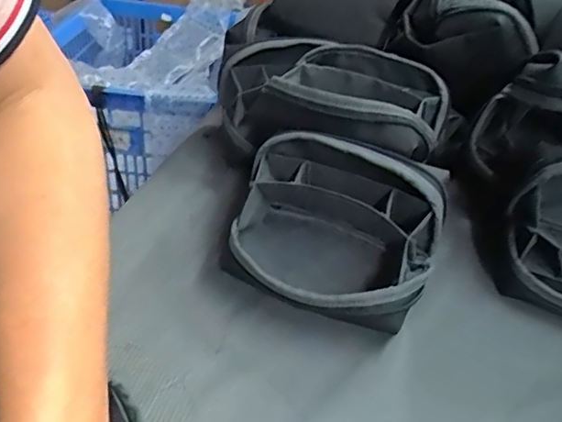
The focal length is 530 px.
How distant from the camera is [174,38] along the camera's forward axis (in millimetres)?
2589

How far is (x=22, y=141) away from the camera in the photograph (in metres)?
0.237

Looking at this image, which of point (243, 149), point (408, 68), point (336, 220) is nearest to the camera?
point (336, 220)

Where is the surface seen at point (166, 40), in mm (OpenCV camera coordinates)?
(-569, -845, 2636)

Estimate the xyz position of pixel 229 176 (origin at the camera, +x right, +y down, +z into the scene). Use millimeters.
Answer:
(-60, -40, 625)

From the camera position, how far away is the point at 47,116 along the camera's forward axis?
0.239 m

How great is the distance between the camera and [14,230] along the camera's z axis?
225mm

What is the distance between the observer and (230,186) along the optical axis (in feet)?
1.997

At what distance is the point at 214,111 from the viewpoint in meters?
0.722

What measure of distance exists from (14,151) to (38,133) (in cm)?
1.3

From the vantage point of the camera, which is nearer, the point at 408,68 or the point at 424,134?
the point at 424,134

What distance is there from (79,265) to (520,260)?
0.362m

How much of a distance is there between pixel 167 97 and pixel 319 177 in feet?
4.211

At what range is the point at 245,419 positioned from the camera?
0.364m

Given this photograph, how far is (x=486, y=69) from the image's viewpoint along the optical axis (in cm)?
64.6

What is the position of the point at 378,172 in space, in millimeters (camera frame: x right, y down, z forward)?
(80, -31, 436)

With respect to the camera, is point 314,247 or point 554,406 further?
point 314,247

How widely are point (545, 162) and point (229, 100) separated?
36.2 centimetres

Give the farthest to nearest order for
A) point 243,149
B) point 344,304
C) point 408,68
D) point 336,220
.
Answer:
point 243,149 → point 408,68 → point 336,220 → point 344,304

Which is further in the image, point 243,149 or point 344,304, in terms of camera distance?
point 243,149

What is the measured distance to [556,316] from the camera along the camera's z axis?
454mm

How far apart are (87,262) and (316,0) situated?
2.326 feet

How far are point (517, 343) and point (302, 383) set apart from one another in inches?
7.21
